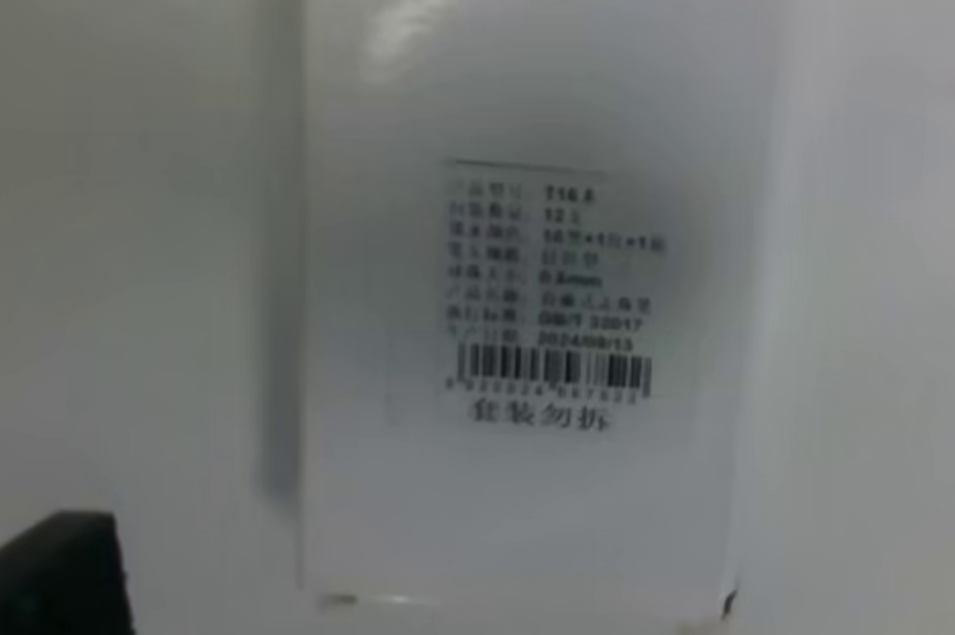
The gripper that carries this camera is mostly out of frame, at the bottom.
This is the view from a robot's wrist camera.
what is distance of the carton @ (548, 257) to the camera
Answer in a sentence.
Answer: The distance from the camera to the carton @ (548, 257) is 19.2 centimeters.
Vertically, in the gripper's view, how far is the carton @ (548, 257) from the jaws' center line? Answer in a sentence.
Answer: Aligning the fingers with the carton @ (548, 257), as seen in the wrist camera, takes a vertical move of 0.8 centimeters up.
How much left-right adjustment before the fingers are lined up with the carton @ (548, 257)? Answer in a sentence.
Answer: The left-right offset of the carton @ (548, 257) with respect to the end effector is 1.0 centimeters left.
